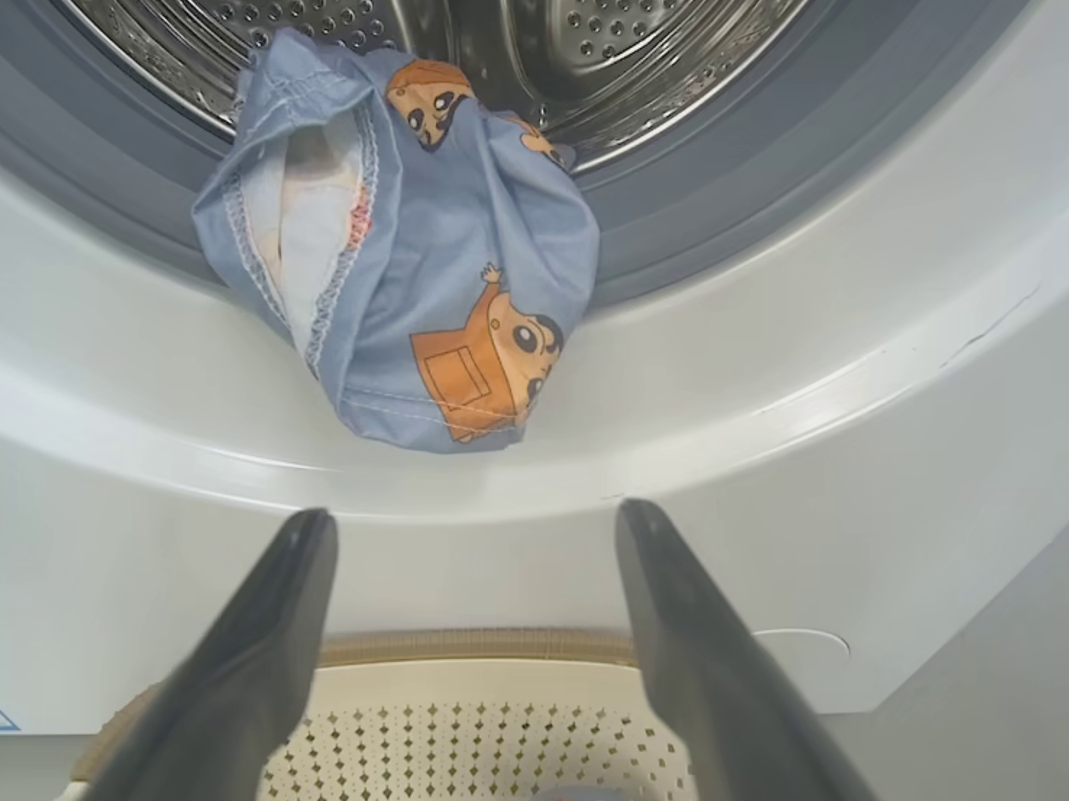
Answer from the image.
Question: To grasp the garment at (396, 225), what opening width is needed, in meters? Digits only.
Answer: 0.114

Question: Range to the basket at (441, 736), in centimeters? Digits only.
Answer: 36.3

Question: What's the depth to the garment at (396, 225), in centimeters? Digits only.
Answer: 21.4

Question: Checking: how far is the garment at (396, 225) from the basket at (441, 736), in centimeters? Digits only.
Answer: 26.9

